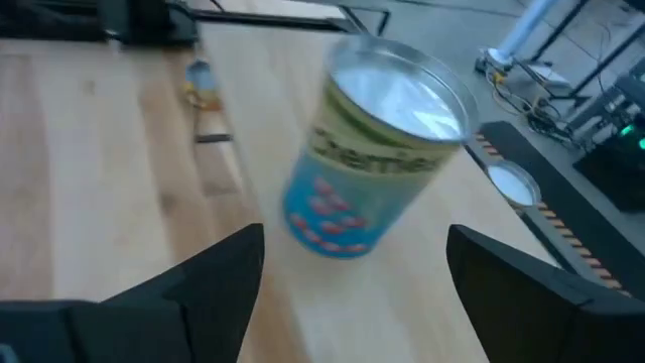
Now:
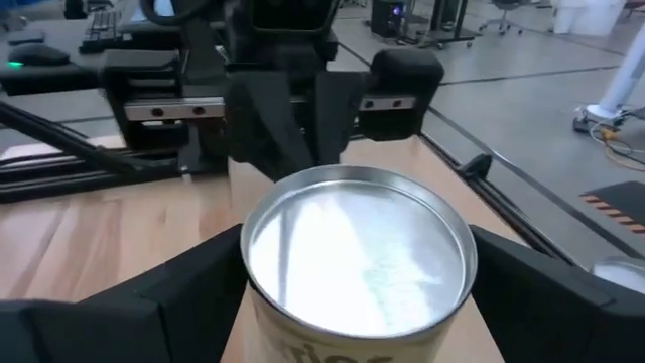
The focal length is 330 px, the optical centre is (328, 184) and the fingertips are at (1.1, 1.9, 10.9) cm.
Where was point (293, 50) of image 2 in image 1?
out of view
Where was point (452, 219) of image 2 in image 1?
[463, 97]
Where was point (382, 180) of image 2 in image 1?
[420, 62]
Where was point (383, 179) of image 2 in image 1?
[421, 61]
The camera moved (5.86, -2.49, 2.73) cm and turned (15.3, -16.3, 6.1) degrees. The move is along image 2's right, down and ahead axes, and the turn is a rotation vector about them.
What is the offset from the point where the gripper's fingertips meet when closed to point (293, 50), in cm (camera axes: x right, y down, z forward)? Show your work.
Match in image 1: out of view, so can't triangulate
Depth by eye ≈ 18.7 cm
Right of the camera = (x − centre x) × depth / focal length = (293 − 328) × 18.7 / 330 = -2.0 cm
Down from the camera = (y − centre y) × depth / focal length = (50 − 184) × 18.7 / 330 = -7.6 cm
From the fingertips = (right, down, depth) − fingertips = (-2.0, -7.6, 18.7) − (1.1, 1.9, 10.9) = (-3.1, -9.5, 7.8) cm
Between the fingers? no
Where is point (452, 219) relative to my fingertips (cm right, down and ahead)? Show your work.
Match in image 1: (463, 97)
Lens distortion: small
With the camera's turn undone = (463, 97) rotated by (-15.3, 16.3, -6.1) degrees = (574, 160)
Parallax in x = 574 − 452 = 122 px
Pixels from centre = 574 − 328 = 246 px
Depth = (focal length × move right − pixels from centre × move ahead) / parallax = (330 × 5.86 − 246 × 2.73) / 122 = (1933.8 − 671.58) / 122 = 1262.22 / 122 = 10.3 cm
Right of the camera = (x − centre x) × depth / focal length = (452 − 328) × 10.3 / 330 = 3.9 cm
Down from the camera = (y − centre y) × depth / focal length = (219 − 184) × 10.3 / 330 = 1.1 cm
From the fingertips = (right, down, depth) − fingertips = (3.9, 1.1, 10.3) − (1.1, 1.9, 10.9) = (2.8, -0.8, -0.6) cm
Between the fingers? maybe
